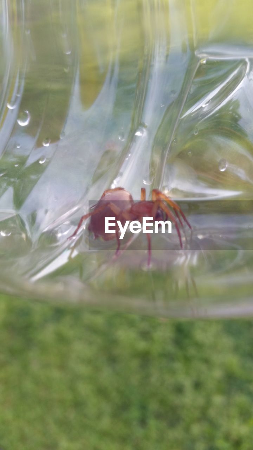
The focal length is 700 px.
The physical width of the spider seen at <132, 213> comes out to 1.5 cm.
